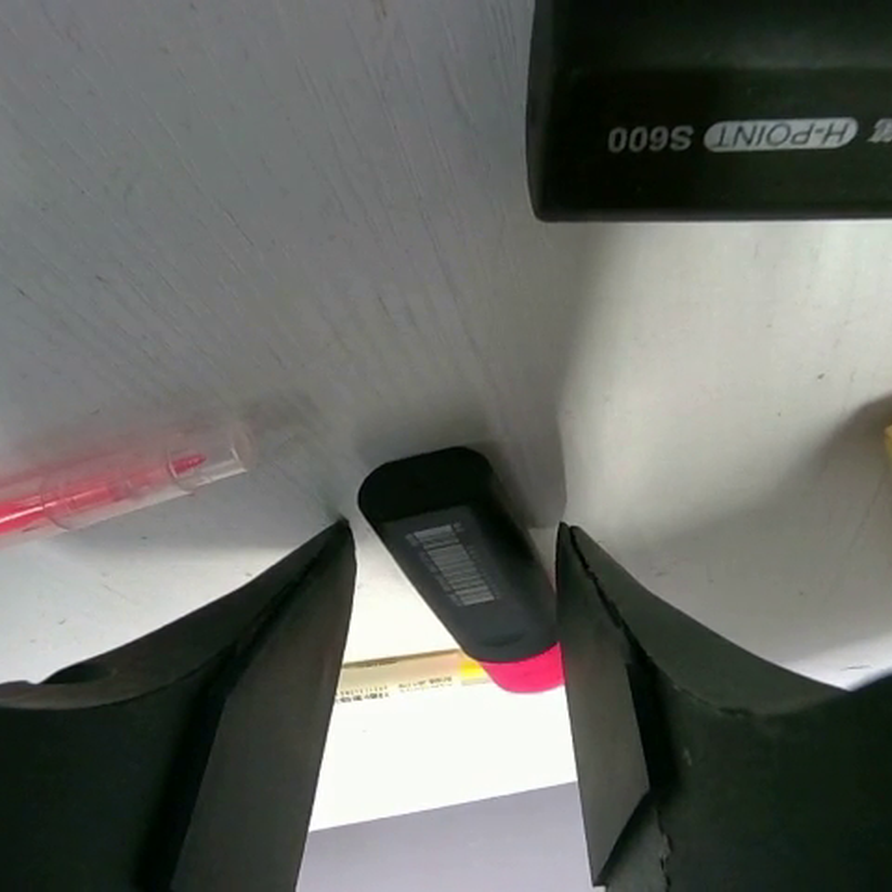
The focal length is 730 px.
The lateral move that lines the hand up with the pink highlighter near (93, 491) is 0.055m to the left.
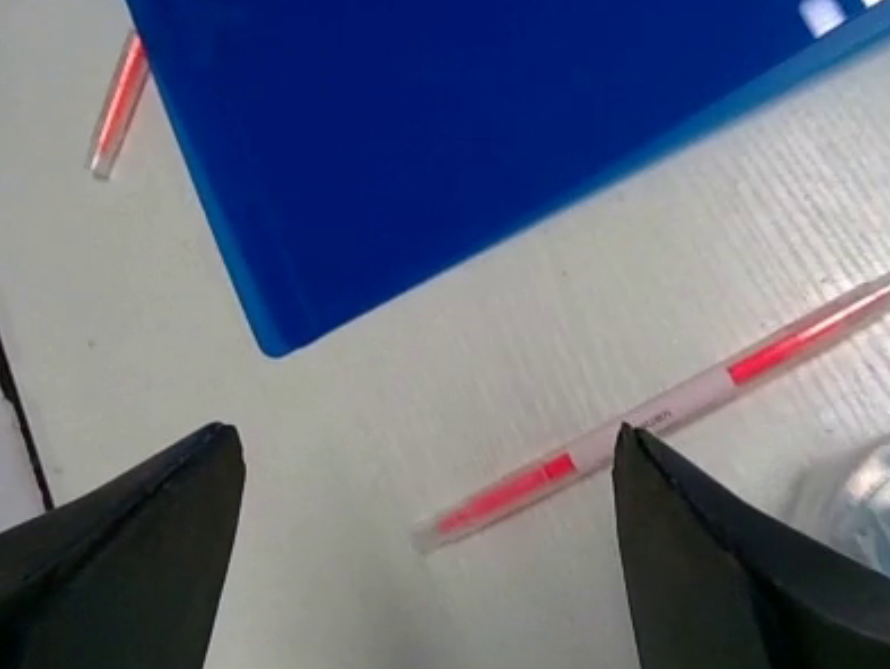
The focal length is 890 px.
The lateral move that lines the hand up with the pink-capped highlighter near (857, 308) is 0.110m to the right.
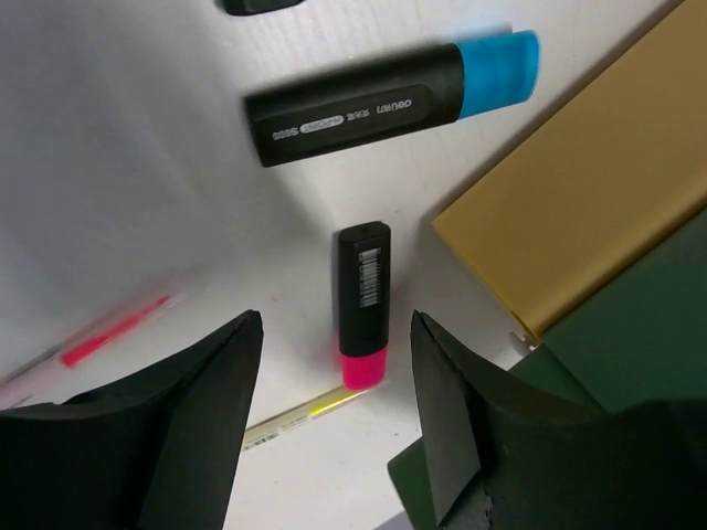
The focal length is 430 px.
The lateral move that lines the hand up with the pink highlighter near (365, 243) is 0.011m to the right.
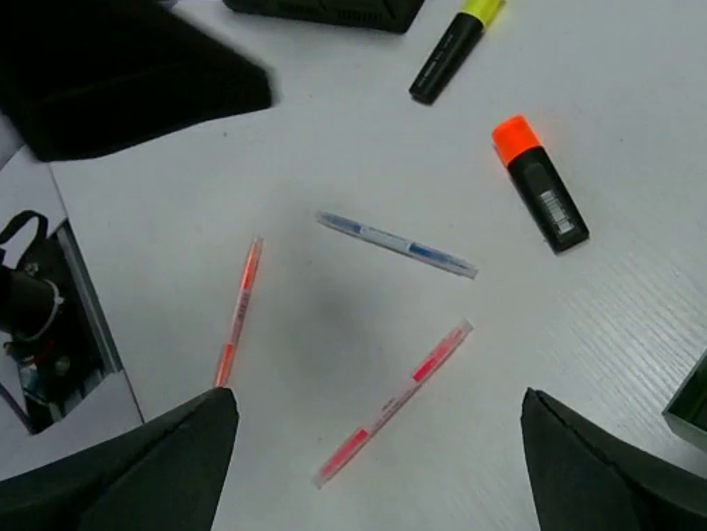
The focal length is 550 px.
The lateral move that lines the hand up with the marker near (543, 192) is 0.098m to the right.
